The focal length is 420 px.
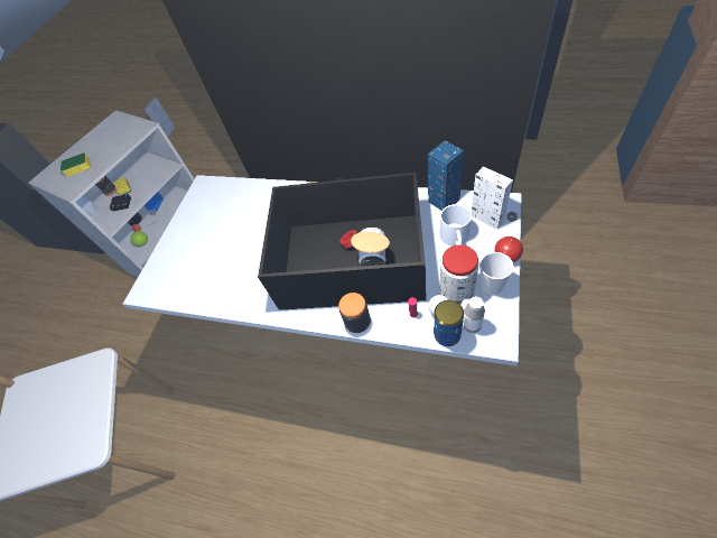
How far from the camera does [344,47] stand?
4.198ft

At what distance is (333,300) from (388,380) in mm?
867

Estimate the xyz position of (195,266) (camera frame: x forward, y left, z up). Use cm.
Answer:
(127.4, 49.8, 0.9)

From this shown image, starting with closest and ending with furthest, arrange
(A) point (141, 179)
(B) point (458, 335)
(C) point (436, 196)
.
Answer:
(B) point (458, 335), (C) point (436, 196), (A) point (141, 179)

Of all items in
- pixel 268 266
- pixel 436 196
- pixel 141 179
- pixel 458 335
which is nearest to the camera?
pixel 458 335

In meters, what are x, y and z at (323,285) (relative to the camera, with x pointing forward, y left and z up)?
(1.032, 0.087, -0.040)

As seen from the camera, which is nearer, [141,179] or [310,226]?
[310,226]

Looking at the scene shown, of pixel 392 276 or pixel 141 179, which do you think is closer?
pixel 392 276

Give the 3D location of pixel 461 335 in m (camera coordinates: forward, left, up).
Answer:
(1.008, -0.248, -0.161)

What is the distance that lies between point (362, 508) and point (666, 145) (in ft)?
6.599

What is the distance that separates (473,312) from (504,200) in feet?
1.103

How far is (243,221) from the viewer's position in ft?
4.423

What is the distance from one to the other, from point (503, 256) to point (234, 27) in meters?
1.072

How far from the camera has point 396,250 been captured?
1.193 meters

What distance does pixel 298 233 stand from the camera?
1.281m

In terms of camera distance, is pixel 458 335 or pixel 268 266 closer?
pixel 458 335

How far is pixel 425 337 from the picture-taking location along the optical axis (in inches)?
40.85

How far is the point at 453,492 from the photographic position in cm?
156.7

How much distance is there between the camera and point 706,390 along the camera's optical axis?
1.633 meters

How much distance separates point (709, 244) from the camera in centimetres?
197.2

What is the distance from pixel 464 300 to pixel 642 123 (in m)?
1.697

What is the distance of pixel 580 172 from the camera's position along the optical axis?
2330mm

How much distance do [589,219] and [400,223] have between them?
140.4 centimetres
